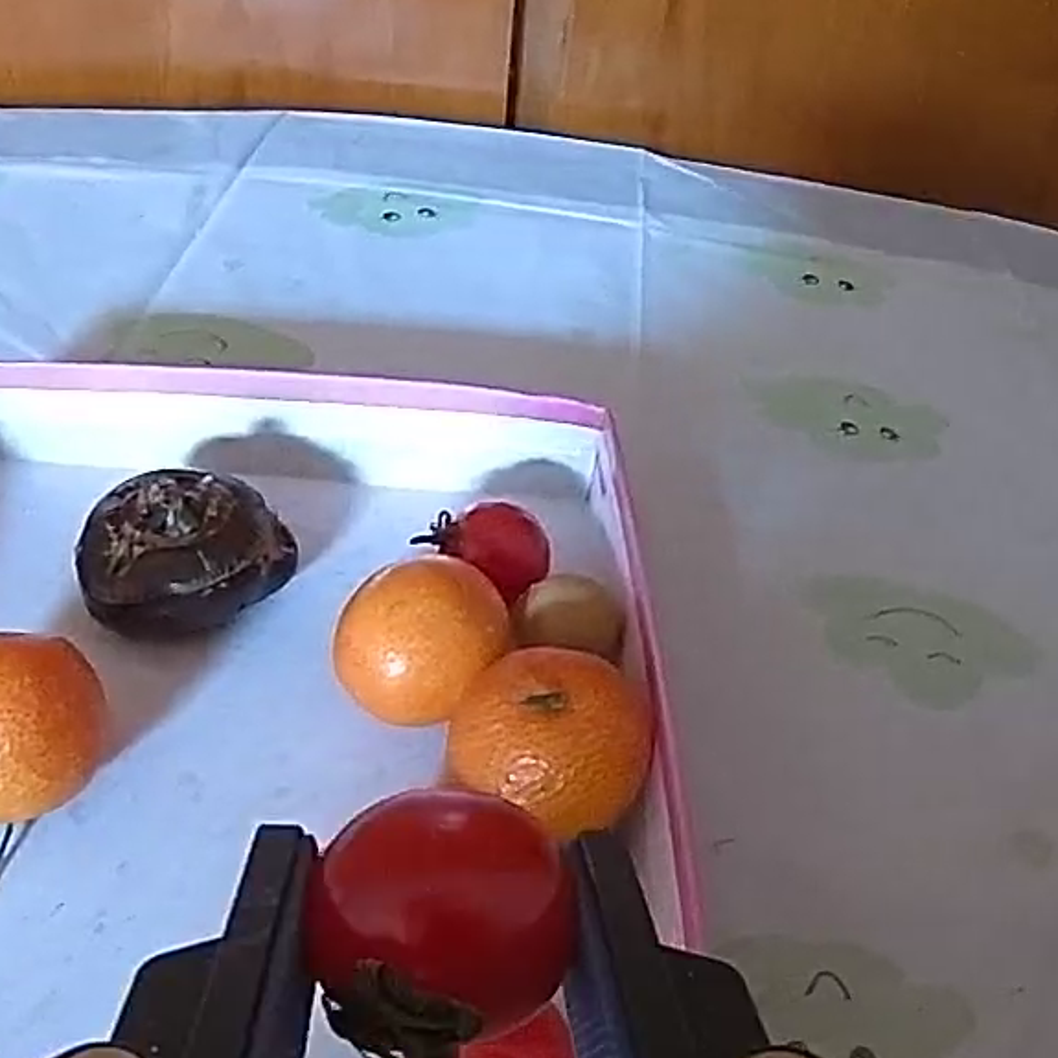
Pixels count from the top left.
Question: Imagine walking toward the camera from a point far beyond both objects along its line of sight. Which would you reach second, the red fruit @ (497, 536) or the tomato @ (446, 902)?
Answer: the tomato

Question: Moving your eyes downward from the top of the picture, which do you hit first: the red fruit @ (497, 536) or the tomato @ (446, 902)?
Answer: the red fruit

